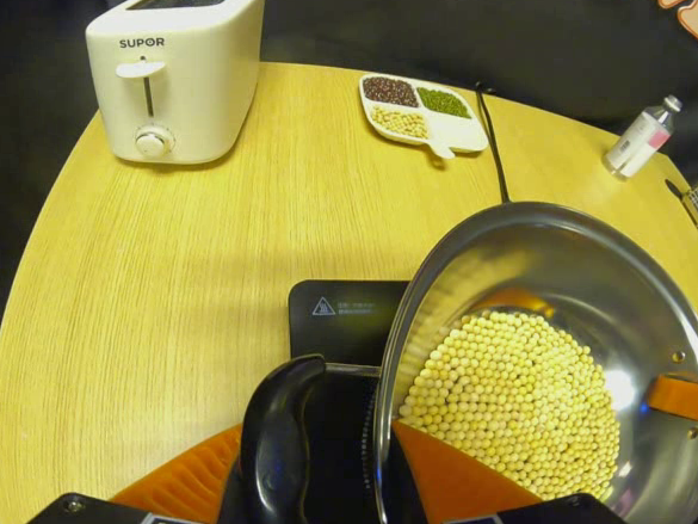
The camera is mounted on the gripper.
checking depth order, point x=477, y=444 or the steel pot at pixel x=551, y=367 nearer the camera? Point x=477, y=444
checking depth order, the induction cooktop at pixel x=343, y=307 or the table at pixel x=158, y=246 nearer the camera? The induction cooktop
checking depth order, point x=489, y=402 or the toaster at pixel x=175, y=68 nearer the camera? Point x=489, y=402
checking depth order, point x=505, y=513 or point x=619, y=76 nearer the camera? Point x=505, y=513
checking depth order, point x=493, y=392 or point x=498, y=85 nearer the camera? Point x=493, y=392
